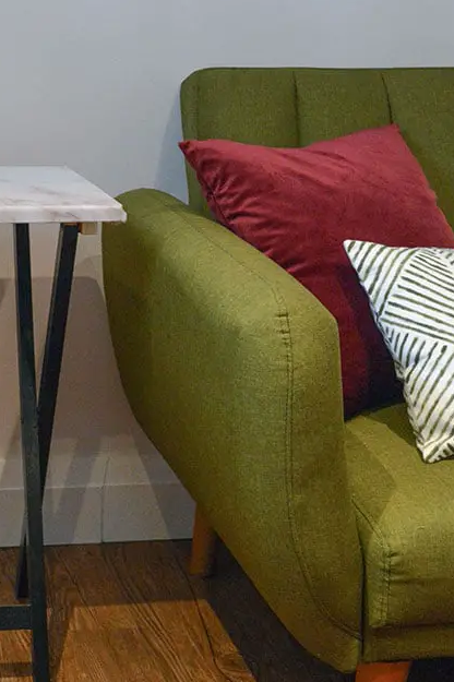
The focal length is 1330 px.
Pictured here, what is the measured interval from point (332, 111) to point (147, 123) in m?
0.36

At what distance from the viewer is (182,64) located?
7.45 ft

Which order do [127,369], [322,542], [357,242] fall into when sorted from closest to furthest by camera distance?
1. [322,542]
2. [357,242]
3. [127,369]

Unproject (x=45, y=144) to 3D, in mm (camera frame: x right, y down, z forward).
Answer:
(-310, -335, 2257)

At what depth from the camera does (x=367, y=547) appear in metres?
1.47

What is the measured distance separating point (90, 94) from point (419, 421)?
95cm

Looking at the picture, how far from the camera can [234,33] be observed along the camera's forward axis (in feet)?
7.47

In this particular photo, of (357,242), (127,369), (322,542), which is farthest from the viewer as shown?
(127,369)

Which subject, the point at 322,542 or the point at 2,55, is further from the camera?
the point at 2,55

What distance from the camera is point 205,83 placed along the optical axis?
209cm

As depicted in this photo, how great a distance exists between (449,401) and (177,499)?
917 millimetres

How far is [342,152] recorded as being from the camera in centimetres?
192

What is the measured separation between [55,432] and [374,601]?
40.1 inches

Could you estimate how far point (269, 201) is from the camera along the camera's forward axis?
179 centimetres

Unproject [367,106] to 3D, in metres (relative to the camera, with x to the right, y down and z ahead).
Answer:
(0.22, -0.38, 2.10)

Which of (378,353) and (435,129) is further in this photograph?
(435,129)

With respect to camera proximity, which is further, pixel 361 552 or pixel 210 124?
pixel 210 124

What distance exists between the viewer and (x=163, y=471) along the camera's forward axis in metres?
2.40

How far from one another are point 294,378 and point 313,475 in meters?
0.11

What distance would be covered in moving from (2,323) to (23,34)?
492 millimetres

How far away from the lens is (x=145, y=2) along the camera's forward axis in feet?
7.34

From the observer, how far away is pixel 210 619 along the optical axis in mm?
2102

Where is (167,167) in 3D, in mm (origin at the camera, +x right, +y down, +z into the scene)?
(-104, -303, 2304)
